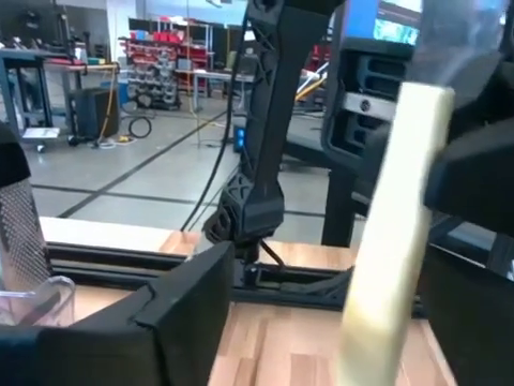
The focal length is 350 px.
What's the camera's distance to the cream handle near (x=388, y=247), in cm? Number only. 8.7
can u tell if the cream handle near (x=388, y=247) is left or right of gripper right
